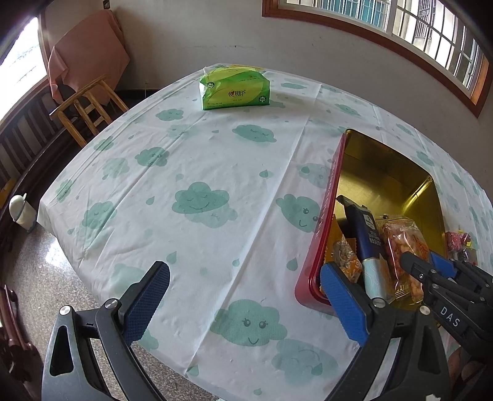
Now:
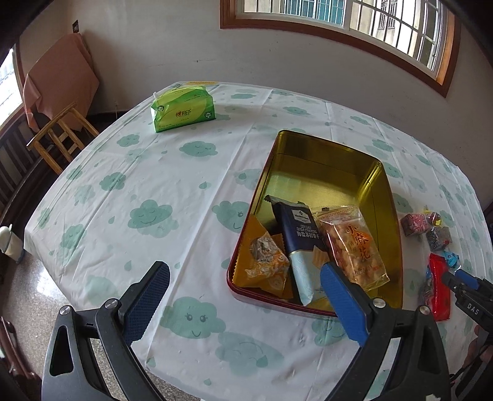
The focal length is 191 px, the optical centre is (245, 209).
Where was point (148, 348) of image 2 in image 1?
[191, 356]
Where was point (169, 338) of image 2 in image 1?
[219, 346]
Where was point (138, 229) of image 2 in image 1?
[186, 215]
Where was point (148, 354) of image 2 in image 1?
[191, 362]
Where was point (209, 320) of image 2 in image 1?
[269, 327]
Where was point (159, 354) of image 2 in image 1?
[205, 363]
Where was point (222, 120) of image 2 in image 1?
[276, 107]
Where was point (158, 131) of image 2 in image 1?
[206, 109]
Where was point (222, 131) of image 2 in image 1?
[279, 119]
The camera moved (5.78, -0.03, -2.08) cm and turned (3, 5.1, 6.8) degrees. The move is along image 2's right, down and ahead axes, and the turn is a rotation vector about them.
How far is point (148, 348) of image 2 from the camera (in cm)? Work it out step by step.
Match in image 1: (191, 356)
Lens distortion: too large to triangulate
Estimated depth ≈ 13.9 cm
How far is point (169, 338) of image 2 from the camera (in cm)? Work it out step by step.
Match in image 1: (219, 346)
Lens distortion: too large to triangulate
Estimated depth ≈ 14.9 cm
